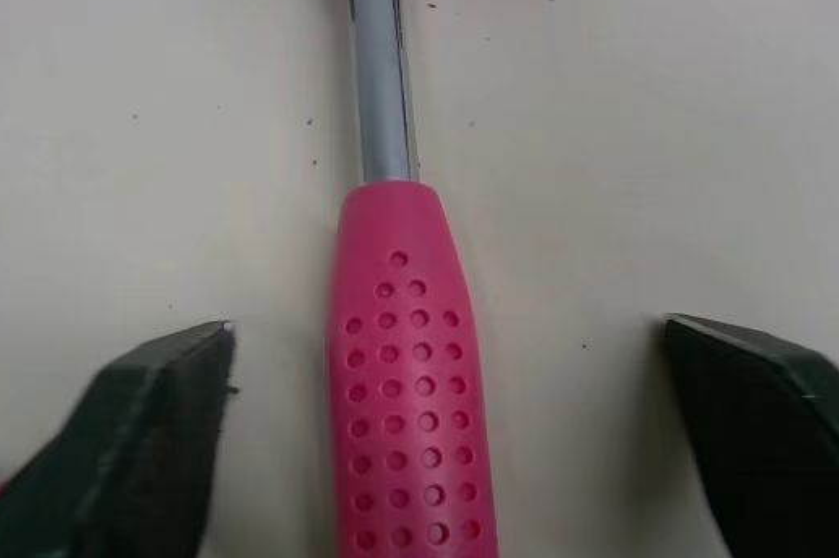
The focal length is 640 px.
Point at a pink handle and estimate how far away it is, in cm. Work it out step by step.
Position in the image: (409, 424)
Edges: (335, 449), (485, 438)
Span in pixels = sqrt((485 - 335)^2 + (449 - 438)^2) = 150 px
Real span: about 2.0 cm
Distance from the camera = focal length * real span / span in pixels = 640 * 2.0 / 150 = 8.5 cm
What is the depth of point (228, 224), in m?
0.107
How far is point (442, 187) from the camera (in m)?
0.107
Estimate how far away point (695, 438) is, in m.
0.090
